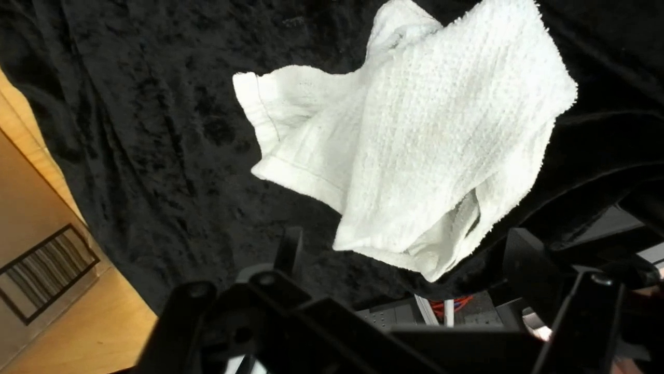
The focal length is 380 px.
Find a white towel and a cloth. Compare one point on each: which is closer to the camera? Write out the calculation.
White towel: at (406, 139), depth ≈ 21.0 cm
Cloth: at (121, 66), depth ≈ 26.0 cm
Compare the depths: 21.0 < 26.0
Answer: white towel
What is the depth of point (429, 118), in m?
0.207
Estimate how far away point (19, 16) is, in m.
0.248
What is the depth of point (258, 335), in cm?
11.5
